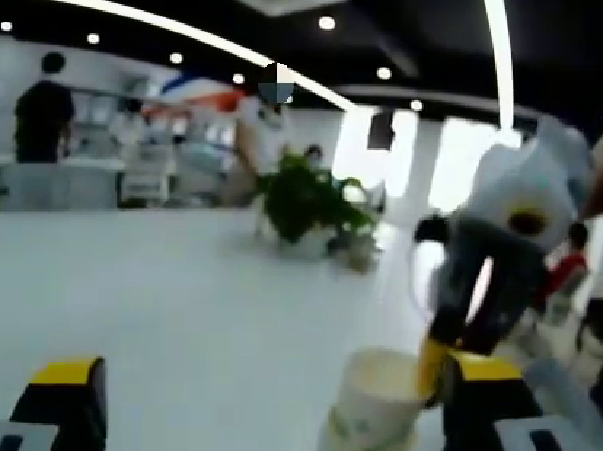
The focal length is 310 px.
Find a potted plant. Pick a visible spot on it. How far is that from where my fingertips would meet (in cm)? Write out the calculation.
Where the fingertips would meet: at (260, 348), depth ~ 12.4 cm
Potted plant: at (310, 213), depth ~ 87.5 cm
Forward = object depth - fingertip depth = 87.5 - 12.4 = 75.1 cm
Right of the fingertips ~ 12.7 cm
Down from the fingertips ~ -9.4 cm
Straight-line distance = sqrt(forward**2 + right**2 + down**2) = sqrt(75.1**2 + 12.7**2 + (-9.4)**2) = 76.7 cm
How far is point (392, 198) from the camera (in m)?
5.181
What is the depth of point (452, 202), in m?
4.462
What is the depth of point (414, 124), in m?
4.897
